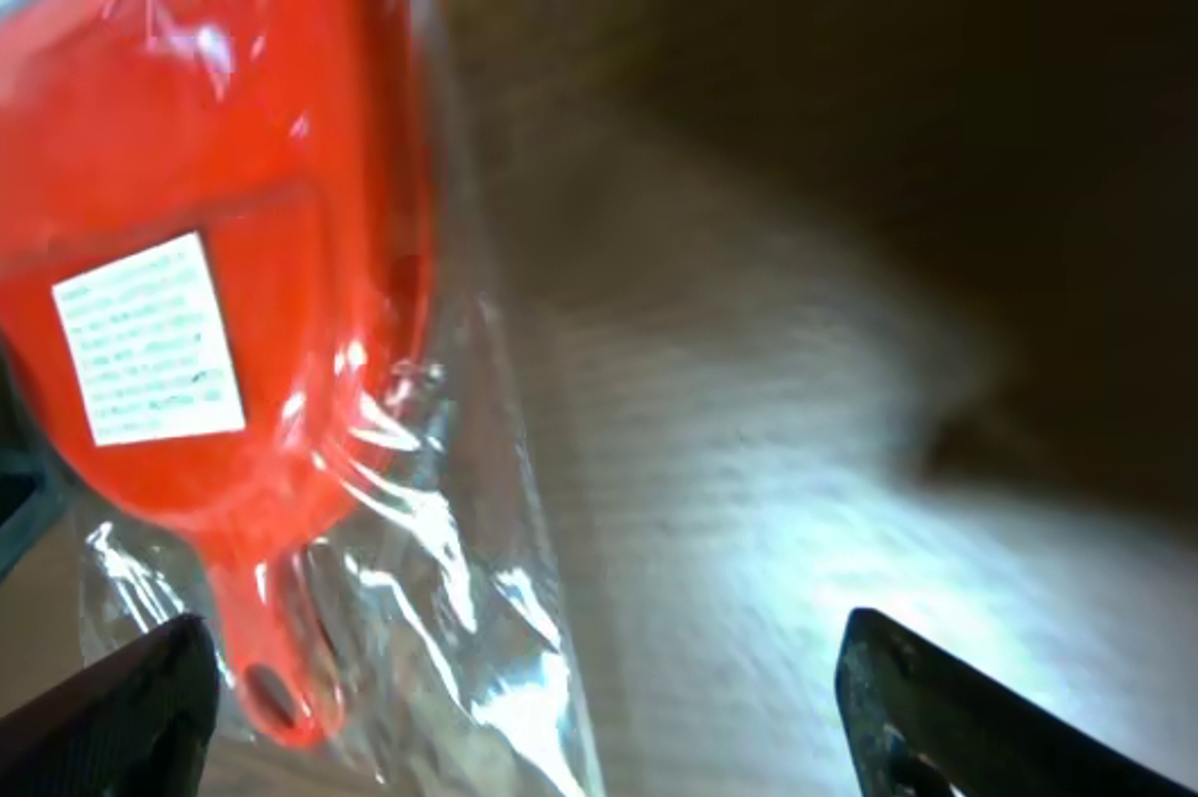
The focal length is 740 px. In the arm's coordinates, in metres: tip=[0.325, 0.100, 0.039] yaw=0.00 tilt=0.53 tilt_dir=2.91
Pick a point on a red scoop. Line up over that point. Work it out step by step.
Red scoop: at (144, 124)
Going straight down, the gripper lands at: (656, 517)
Error right in the image ≈ -0.106 m
Error up in the image ≈ 0.071 m
Image right, in the arm's axes = (cos(yaw), sin(yaw)) = (cos(0.00), sin(0.00)) = (1.000, 0.000)
Image up, in the arm's axes = (-sin(yaw), cos(yaw)) = (0.000, 1.000)
Move = error right × image right + error up × image up = -0.106 × (1.000, 0.000) + 0.071 × (0.000, 1.000) = (-0.106, 0.071) m
New position = tip + move = (0.325, 0.100) + (-0.106, 0.071) = (0.219, 0.171) m
Length of the move = √((-0.106)² + 0.071²) = 0.128 m
Already lined up (within 0.02 m)? 0.128 ≥ 0.02, so no
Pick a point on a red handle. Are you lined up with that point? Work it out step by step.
Red handle: at (272, 659)
Going straight down, the gripper lands at: (656, 517)
Error right in the image ≈ -0.110 m
Error up in the image ≈ -0.071 m
Image right, in the arm's axes = (cos(yaw), sin(yaw)) = (cos(0.00), sin(0.00)) = (1.000, 0.000)
Image up, in the arm's axes = (-sin(yaw), cos(yaw)) = (0.000, 1.000)
Move = error right × image right + error up × image up = -0.110 × (1.000, 0.000) + (-0.071) × (0.000, 1.000) = (-0.110, -0.071) m
New position = tip + move = (0.325, 0.100) + (-0.110, -0.071) = (0.215, 0.029) m
Length of the move = √((-0.110)² + (-0.071)²) = 0.131 m
Lined up (within 0.02 m)? 0.131 ≥ 0.02, so no
